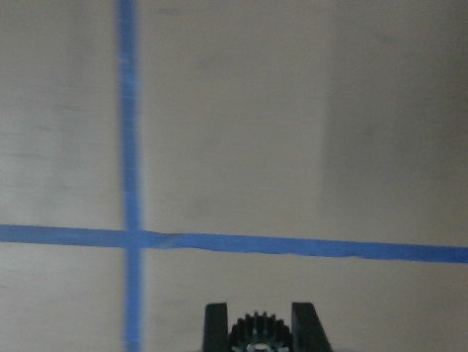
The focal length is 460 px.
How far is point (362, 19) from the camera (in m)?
0.23
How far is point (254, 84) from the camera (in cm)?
23.4
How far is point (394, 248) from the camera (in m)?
0.26
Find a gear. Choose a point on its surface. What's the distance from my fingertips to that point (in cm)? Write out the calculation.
Where the fingertips would meet: pixel (258, 331), depth ≈ 16.0 cm
Gear: pixel (261, 339), depth ≈ 13.5 cm
Ahead = object depth - fingertip depth = 13.5 - 16.0 = -2.5 cm
Right of the fingertips ≈ -0.1 cm
Down from the fingertips ≈ -0.7 cm
Distance = √(ahead² + right² + down²) = √((-2.5)² + (-0.1)² + (-0.7)²) = 2.6 cm
